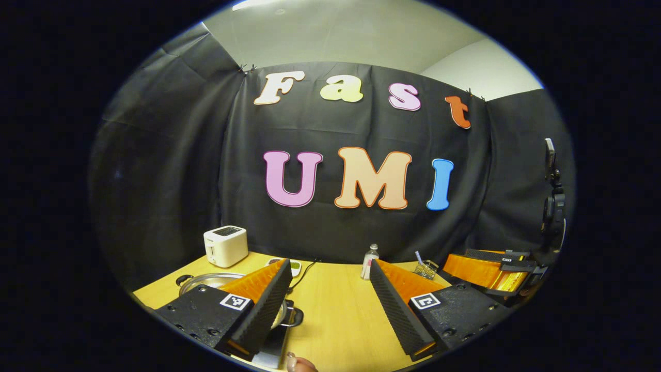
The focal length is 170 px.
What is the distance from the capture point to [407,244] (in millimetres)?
750

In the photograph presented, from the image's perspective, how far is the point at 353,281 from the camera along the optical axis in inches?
23.08

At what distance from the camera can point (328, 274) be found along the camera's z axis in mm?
637

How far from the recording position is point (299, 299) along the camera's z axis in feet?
1.432

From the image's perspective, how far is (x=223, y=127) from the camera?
77.3 cm

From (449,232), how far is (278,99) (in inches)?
49.36

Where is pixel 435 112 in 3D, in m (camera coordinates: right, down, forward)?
(0.572, -0.491, 0.678)

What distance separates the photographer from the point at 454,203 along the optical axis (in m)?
0.703

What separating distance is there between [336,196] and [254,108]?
2.427 ft

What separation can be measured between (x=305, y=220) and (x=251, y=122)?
68.4 cm

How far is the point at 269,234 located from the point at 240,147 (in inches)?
22.05

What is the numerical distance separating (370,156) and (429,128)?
0.383m

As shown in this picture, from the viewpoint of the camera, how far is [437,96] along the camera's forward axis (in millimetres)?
668

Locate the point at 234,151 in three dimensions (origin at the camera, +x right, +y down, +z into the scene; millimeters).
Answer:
(-544, -260, 795)

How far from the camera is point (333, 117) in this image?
729 millimetres

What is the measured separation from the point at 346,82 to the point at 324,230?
887 mm

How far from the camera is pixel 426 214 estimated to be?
0.720 meters

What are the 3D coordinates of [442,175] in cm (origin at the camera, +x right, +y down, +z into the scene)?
(56.2, -9.1, 70.1)
